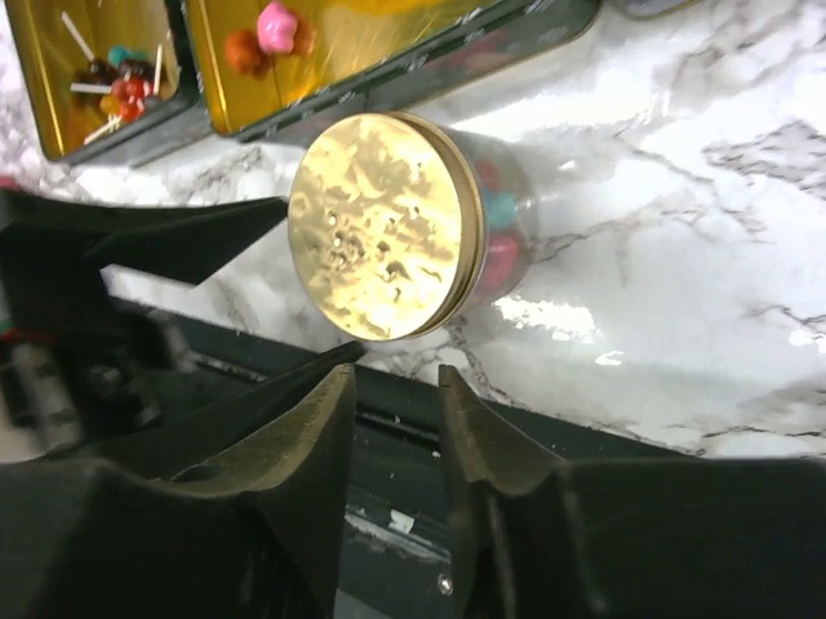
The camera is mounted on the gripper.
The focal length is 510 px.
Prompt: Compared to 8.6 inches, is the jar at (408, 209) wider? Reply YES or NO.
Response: NO

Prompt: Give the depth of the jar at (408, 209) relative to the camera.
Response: ~0.17 meters

